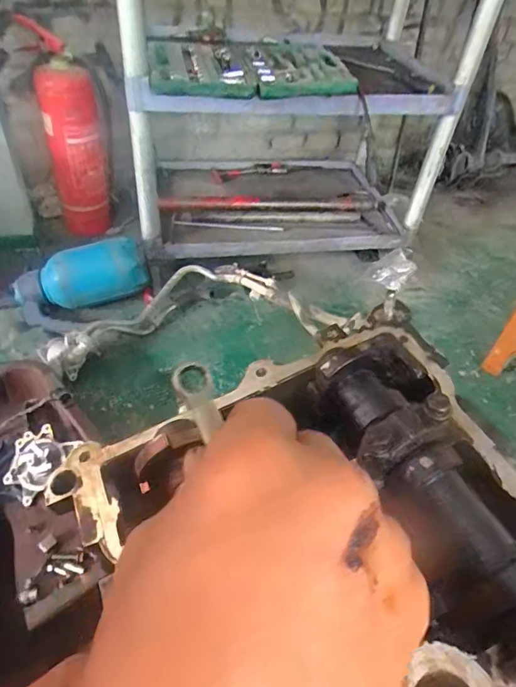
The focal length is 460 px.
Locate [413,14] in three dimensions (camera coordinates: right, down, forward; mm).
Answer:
(452, -960, 1331)

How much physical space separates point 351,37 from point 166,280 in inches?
37.70

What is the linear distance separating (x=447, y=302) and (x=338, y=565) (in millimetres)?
1174

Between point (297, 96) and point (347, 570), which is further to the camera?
point (297, 96)

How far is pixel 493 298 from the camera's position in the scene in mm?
1162

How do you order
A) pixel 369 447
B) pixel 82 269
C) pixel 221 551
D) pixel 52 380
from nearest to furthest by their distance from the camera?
pixel 221 551
pixel 369 447
pixel 52 380
pixel 82 269

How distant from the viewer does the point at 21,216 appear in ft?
3.744

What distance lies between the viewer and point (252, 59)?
0.920m

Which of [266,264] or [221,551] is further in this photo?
[266,264]

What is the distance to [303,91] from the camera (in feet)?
2.814

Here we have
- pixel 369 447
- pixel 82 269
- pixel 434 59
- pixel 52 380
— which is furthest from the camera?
pixel 434 59

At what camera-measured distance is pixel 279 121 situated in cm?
144.4

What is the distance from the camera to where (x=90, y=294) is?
3.358 feet

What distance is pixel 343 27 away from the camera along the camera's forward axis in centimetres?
134.5

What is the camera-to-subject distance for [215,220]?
1.138 m

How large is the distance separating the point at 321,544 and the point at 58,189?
127.6cm

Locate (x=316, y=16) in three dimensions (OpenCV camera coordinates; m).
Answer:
(0.167, -0.941, 1.315)

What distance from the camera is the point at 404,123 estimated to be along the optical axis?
1.448 metres

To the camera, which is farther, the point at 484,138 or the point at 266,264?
the point at 484,138

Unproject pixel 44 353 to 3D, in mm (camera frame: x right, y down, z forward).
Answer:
(-405, 18, 870)

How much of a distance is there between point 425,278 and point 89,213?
91.4 cm

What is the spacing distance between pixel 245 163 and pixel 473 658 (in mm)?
1347

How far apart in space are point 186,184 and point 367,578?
1.238m
